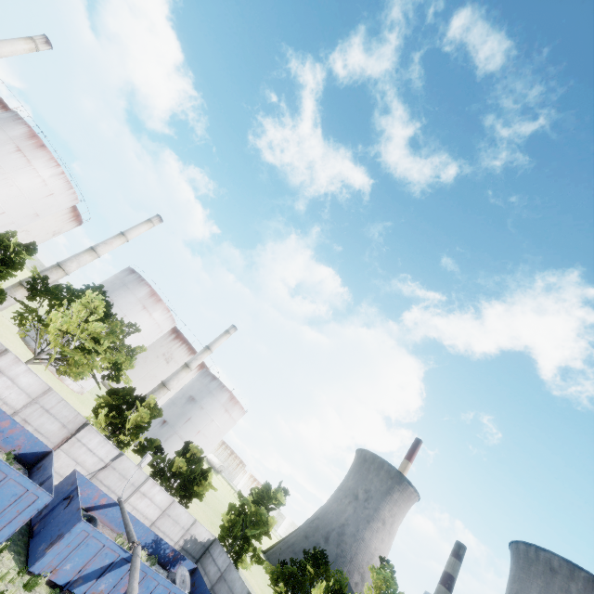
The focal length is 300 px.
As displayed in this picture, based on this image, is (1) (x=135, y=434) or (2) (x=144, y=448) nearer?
(1) (x=135, y=434)

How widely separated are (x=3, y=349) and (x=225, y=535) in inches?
863

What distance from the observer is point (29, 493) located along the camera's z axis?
1168 cm

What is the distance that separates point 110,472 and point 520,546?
3874 inches

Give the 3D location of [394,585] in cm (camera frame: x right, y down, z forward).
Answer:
(671, 1974, 2034)

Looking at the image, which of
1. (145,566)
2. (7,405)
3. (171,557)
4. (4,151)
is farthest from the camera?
(4,151)

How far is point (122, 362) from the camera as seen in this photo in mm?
22953

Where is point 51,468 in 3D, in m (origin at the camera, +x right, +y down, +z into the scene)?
(-11.54, 8.05, 13.96)

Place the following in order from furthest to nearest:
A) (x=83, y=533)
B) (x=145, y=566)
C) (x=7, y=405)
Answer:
(x=7, y=405) → (x=145, y=566) → (x=83, y=533)

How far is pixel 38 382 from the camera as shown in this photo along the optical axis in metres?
17.1

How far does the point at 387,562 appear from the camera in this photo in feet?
67.0

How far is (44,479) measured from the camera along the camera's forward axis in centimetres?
1345

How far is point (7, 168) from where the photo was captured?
3694cm

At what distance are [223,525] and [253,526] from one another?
2875 millimetres

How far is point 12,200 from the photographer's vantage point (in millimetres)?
38281

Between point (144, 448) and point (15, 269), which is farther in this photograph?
point (144, 448)

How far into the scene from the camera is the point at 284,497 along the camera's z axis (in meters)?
27.9

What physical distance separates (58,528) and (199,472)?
14907mm

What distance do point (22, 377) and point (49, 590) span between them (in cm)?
1028

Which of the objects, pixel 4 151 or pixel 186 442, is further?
pixel 4 151

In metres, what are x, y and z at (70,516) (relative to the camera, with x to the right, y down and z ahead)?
(-10.06, 9.73, 13.16)

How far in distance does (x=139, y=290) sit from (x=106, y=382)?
45266mm

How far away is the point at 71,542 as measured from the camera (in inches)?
495
